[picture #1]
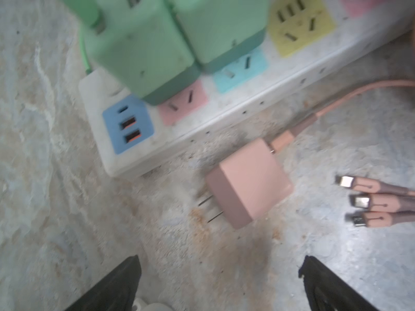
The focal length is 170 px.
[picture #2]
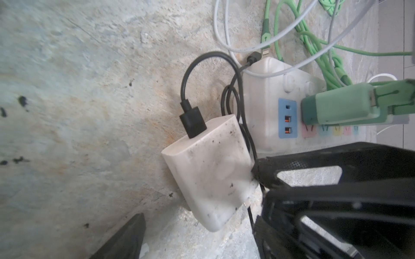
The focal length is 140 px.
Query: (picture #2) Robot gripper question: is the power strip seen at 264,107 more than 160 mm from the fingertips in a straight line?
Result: no
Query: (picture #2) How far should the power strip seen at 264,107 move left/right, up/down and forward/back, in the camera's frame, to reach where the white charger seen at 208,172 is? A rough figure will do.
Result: left 49 mm / down 44 mm / back 33 mm
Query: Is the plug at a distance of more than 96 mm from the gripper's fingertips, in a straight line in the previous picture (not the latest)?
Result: no
